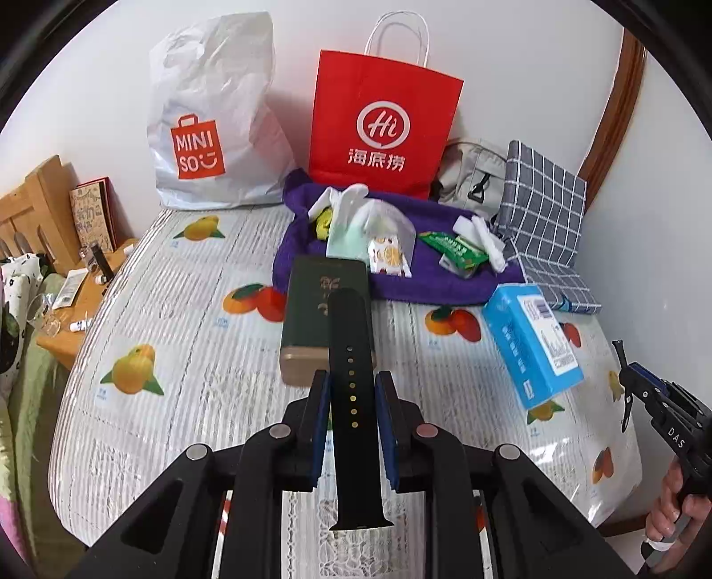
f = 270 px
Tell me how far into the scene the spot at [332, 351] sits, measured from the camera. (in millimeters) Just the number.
133

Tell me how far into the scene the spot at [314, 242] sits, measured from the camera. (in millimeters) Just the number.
379

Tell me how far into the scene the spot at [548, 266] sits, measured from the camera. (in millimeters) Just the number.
462

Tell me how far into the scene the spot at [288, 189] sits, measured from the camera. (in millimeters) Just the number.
410

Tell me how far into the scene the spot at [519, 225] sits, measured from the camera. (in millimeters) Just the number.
423

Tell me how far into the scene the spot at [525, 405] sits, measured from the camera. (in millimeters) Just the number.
269

